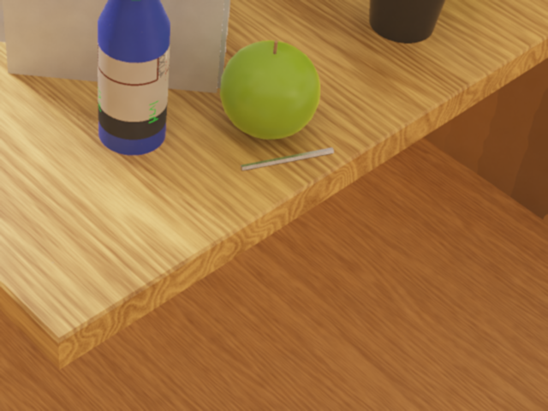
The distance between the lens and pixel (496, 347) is 73.0 inches.
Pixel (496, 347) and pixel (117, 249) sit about 46.0 inches from each other.
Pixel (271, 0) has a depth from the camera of 39.7 inches.
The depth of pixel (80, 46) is 34.9 inches.
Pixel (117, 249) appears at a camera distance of 31.1 inches.
